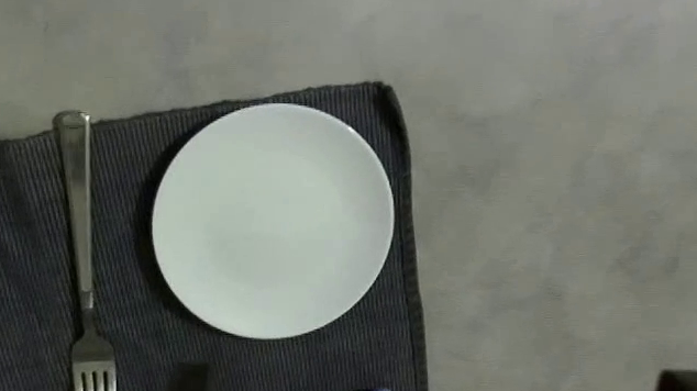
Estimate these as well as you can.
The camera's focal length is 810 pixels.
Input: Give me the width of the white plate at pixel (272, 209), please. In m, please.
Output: 0.139
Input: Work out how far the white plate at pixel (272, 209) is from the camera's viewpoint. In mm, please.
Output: 461
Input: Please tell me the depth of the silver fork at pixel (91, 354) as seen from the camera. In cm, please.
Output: 47.5
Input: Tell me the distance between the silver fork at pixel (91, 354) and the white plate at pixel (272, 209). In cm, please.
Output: 13.6
